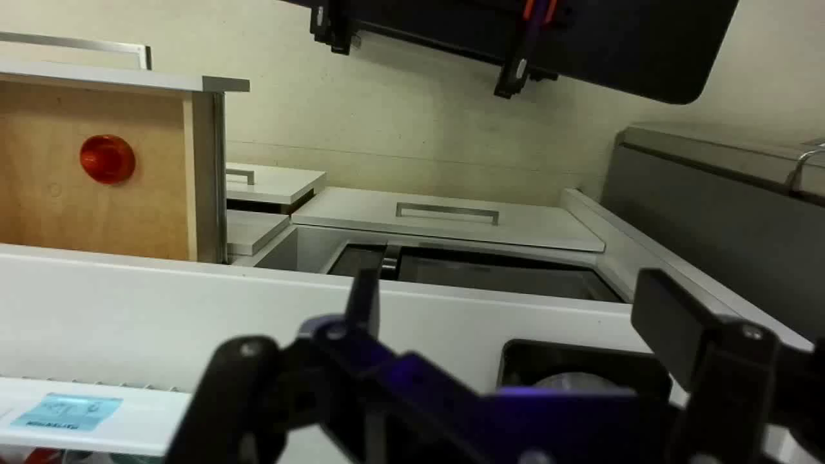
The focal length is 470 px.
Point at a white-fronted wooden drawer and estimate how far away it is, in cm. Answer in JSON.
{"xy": [348, 208], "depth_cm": 115.8}
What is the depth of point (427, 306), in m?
0.595
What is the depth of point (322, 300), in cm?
61.3
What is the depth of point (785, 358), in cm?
11.3
